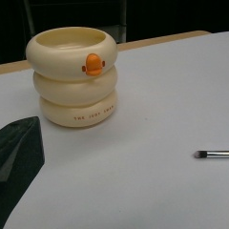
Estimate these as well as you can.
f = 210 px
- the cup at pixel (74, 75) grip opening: 4 in
